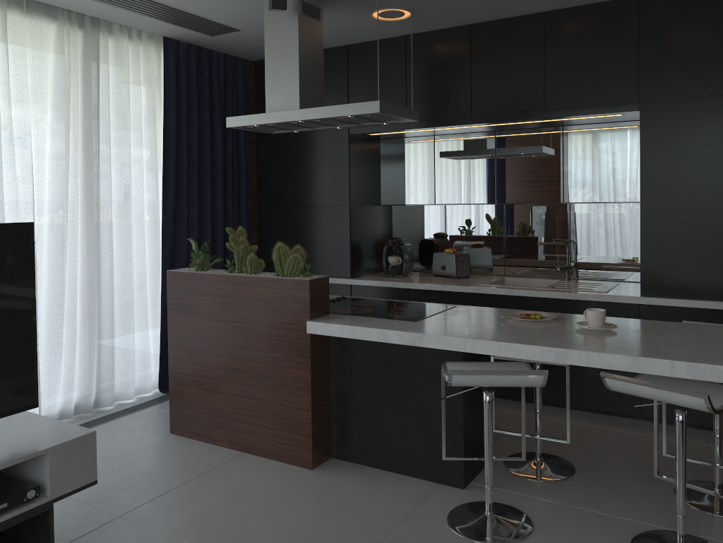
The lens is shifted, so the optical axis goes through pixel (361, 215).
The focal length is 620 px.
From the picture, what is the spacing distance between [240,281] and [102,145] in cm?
156

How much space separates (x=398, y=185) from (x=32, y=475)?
3.44 metres

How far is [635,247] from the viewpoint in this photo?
14.3 feet

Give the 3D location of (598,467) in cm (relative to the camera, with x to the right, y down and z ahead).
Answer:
(119, 126, 313)

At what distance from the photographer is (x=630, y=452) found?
3318 millimetres

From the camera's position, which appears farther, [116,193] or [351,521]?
[116,193]

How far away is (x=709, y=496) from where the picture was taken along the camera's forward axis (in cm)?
276

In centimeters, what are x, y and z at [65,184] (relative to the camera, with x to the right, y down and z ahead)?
(-182, -19, 384)

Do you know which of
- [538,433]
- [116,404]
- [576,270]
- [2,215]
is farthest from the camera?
[576,270]

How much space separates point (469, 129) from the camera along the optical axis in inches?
178

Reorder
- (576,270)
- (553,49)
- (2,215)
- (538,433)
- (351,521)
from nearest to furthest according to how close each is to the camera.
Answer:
(351,521) < (538,433) < (2,215) < (553,49) < (576,270)

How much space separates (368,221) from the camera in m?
5.03

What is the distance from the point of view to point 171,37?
14.7 ft

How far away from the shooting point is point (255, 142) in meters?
5.27

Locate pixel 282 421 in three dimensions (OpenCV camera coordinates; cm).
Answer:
(-41, 107, 324)

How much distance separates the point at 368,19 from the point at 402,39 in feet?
1.55

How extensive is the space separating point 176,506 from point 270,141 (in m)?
3.06

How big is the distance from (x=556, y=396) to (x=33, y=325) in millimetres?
3085

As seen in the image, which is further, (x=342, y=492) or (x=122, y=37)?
(x=122, y=37)

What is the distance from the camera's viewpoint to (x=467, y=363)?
8.91 ft

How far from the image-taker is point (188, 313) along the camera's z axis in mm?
3576

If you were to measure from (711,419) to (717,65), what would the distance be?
2.01 metres

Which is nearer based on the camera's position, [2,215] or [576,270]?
[2,215]
